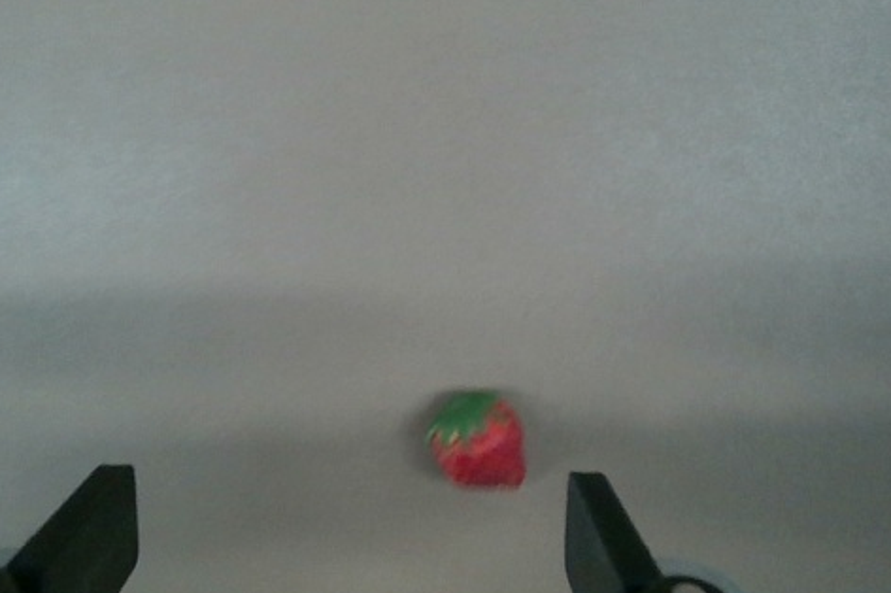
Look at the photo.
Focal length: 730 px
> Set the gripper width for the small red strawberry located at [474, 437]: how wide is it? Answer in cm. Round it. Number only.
3
